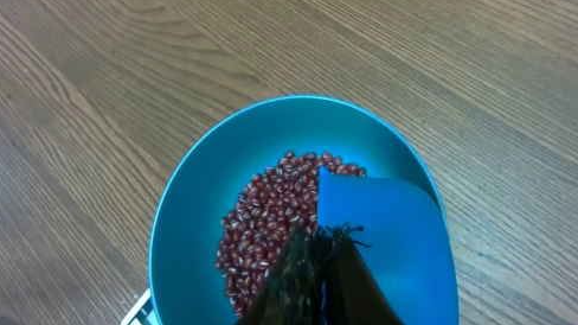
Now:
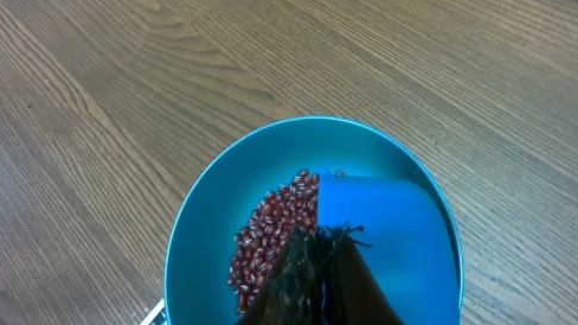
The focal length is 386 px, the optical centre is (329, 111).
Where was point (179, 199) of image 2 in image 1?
[164, 185]
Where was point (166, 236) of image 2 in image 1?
[152, 223]
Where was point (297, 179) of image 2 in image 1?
[284, 161]
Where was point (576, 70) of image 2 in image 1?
[562, 45]
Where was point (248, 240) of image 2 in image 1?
[235, 223]
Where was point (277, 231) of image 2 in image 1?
[264, 214]
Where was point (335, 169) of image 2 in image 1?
[321, 149]
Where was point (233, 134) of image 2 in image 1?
[219, 118]
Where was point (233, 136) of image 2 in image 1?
[218, 120]
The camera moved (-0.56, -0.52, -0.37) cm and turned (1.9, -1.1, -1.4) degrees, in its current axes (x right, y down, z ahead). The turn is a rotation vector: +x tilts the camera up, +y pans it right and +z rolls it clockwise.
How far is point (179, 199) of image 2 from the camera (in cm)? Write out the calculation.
In image 1: (164, 185)
Lens distortion: small
Without the rotation = (164, 185) rotated by (-1.9, 1.1, 1.4) degrees = (170, 194)
Disparity in x = 170 - 179 = -9 px, too small to triangulate
Depth by eye: about 34.2 cm
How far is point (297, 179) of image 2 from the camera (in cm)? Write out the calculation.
In image 1: (284, 161)
Lens distortion: small
Without the rotation = (284, 161) rotated by (-1.9, 1.1, 1.4) degrees = (290, 173)
Disparity in x = 290 - 297 = -7 px, too small to triangulate
Depth by eye: about 28.6 cm
